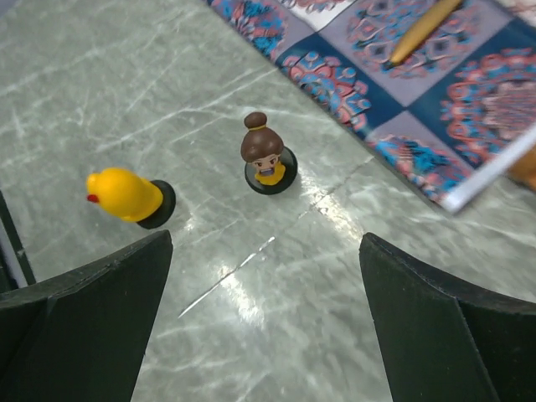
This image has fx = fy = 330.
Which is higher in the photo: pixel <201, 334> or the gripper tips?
The gripper tips.

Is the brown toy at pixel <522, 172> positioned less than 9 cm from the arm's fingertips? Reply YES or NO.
NO.

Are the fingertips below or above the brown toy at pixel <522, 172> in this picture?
Below.

